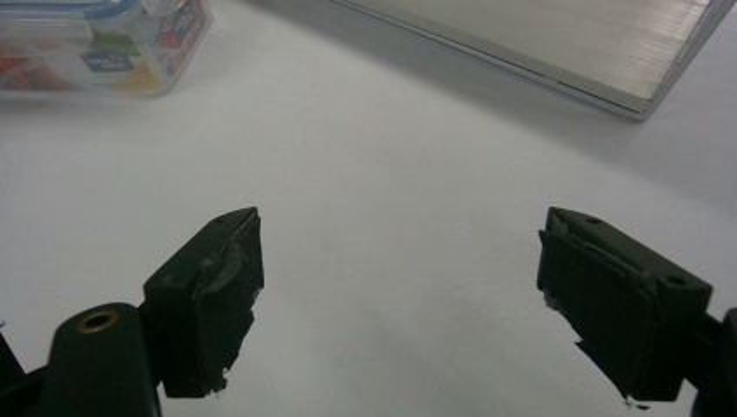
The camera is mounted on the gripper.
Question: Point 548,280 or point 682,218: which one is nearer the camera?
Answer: Should be point 548,280.

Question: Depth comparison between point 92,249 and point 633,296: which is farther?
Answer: Point 92,249 is more distant.

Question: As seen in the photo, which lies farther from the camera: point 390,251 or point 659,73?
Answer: Looks like point 659,73.

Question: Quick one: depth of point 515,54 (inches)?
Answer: Approximately 9.8 inches.

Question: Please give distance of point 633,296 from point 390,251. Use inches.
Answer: It comes to 5.0 inches.

